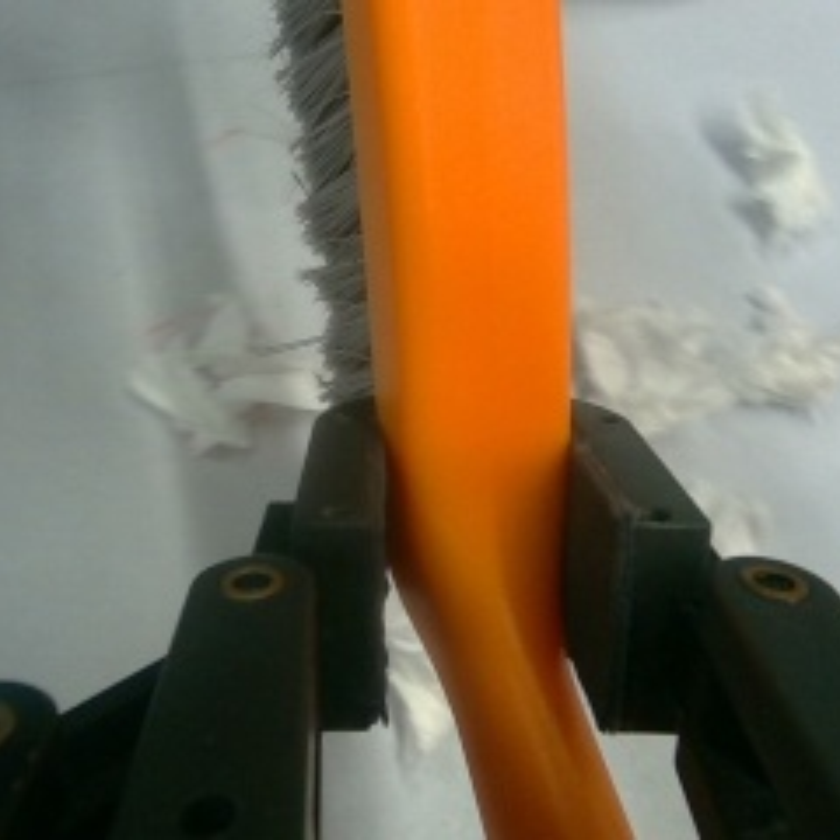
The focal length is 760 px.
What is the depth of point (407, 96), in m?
0.081
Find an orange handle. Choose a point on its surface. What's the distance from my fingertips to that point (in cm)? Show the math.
Where the fingertips would meet: pixel (457, 463), depth: about 11.2 cm
Orange handle: pixel (453, 61), depth: about 8.1 cm
Ahead = object depth - fingertip depth = 8.1 - 11.2 = -3.1 cm
Right of the fingertips: about -0.3 cm
Down from the fingertips: about -4.5 cm
Total distance = sqrt(ahead^2 + right^2 + down^2) = sqrt((-3.1)^2 + (-0.3)^2 + (-4.5)^2) = 5.5 cm
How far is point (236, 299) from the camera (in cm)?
24.1
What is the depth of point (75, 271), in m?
0.242
